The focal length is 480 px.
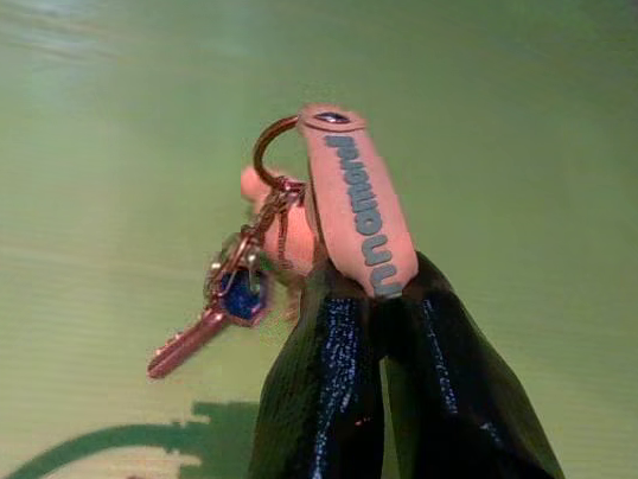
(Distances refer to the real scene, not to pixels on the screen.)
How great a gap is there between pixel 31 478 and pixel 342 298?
10.5cm

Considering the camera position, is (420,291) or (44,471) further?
(44,471)

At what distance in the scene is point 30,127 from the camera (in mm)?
194

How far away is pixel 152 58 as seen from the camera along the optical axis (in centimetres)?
23.7

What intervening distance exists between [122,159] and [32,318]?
0.073 meters

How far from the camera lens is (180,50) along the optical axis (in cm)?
24.6

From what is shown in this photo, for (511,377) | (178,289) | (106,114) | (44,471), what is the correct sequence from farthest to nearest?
(106,114) > (178,289) > (44,471) > (511,377)

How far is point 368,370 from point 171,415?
9.5cm

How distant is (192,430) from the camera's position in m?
0.138

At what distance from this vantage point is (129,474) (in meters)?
0.128

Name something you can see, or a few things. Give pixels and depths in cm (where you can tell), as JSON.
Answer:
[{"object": "pale peach strap", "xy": [358, 217], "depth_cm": 9.0}, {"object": "green tabletop", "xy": [549, 144]}]

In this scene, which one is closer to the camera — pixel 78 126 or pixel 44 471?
pixel 44 471

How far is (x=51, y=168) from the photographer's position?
7.21 inches

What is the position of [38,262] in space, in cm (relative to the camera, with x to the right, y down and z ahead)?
(-9.1, 0.8, 15.9)

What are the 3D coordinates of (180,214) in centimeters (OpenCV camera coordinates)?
(-5.1, -0.9, 18.1)

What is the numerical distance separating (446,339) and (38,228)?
0.151 metres

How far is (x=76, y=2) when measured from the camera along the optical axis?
24.9cm

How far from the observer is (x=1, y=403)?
13.2 cm
